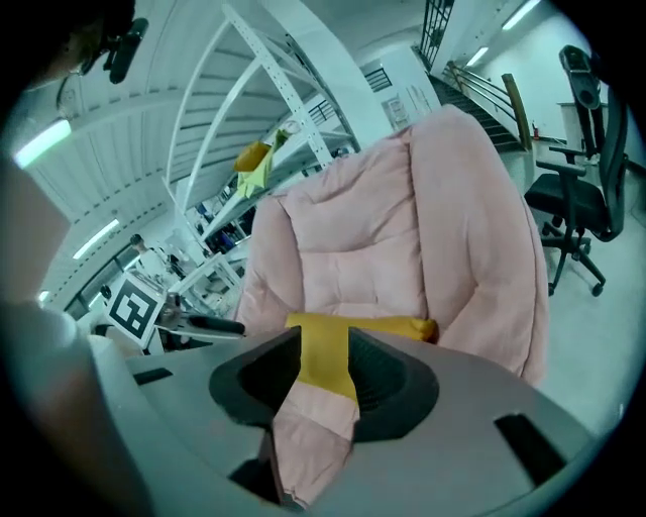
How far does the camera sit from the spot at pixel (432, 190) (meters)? 0.21 meters
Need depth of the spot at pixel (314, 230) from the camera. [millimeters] 404 millimeters
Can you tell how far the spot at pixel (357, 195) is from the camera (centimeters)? 31 centimeters
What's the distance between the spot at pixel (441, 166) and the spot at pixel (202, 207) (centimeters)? 536 centimeters
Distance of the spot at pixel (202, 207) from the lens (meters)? 3.74 meters
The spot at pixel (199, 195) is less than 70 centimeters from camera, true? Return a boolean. false
